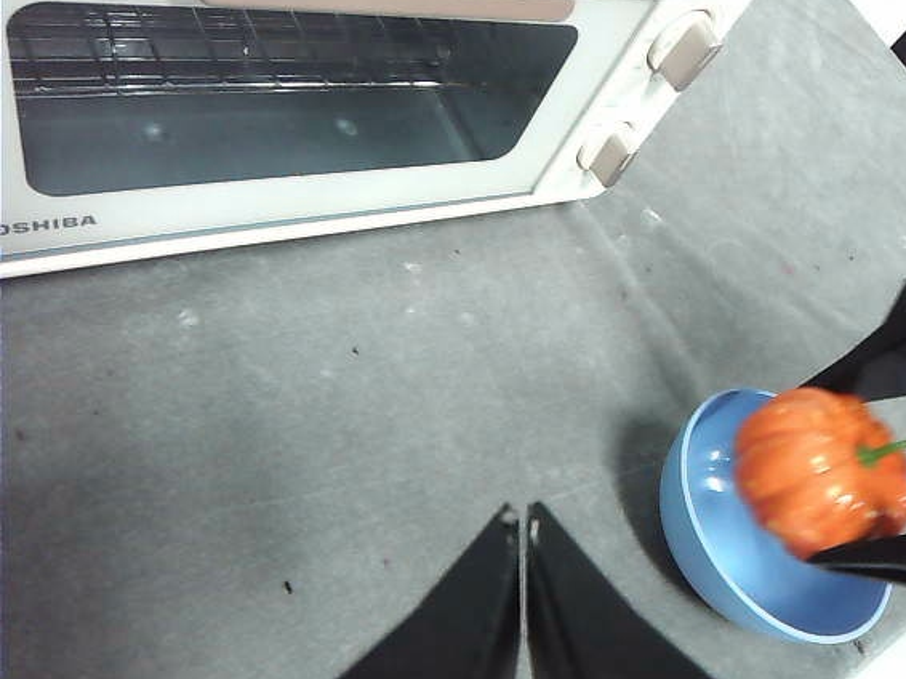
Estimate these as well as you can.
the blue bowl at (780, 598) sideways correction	0.137 m to the right
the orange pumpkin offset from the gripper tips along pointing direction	0.174 m
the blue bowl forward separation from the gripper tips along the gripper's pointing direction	0.219 m
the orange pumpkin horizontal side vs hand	Right
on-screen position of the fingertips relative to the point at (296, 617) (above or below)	Above
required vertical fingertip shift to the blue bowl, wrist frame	0.193 m down
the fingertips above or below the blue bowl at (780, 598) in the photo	Above
